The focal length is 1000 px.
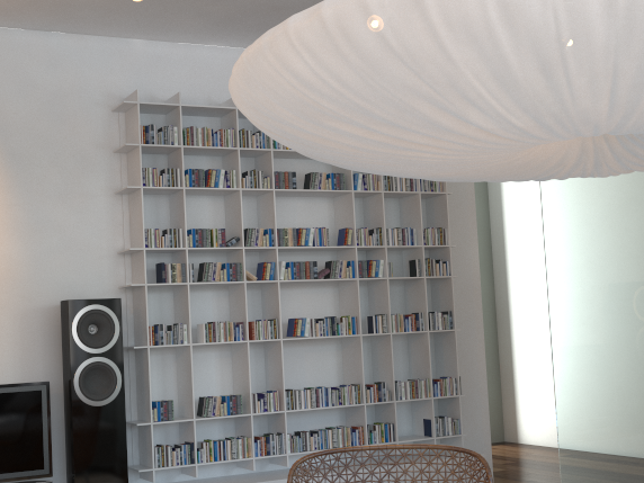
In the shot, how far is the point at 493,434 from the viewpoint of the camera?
9.21m

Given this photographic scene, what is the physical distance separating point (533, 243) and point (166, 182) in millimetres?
4508

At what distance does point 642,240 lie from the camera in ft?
11.4

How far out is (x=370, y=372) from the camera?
6.05 meters

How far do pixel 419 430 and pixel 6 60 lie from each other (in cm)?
322

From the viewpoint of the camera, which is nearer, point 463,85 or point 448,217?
point 463,85

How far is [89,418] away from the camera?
4.87m

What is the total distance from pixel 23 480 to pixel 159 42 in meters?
2.50

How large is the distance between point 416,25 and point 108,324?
3.75 metres

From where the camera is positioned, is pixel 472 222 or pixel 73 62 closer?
pixel 73 62

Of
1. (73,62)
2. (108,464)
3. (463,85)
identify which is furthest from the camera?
(73,62)

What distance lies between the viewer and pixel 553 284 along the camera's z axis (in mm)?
3868

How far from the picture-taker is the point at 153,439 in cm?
535

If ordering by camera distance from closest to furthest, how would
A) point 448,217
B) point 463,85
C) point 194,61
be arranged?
point 463,85 < point 194,61 < point 448,217

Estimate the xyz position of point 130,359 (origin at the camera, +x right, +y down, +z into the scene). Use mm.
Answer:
(-1038, 639, 5327)

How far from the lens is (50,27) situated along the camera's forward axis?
524cm

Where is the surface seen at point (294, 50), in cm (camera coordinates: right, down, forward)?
(-5, -32, 168)

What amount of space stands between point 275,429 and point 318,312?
75 cm

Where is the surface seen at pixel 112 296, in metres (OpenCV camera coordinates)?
(-1.13, 0.30, 5.33)

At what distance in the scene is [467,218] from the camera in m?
6.52

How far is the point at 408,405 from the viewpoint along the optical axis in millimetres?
6157

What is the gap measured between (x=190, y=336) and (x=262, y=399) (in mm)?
551

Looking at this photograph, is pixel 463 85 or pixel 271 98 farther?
pixel 271 98
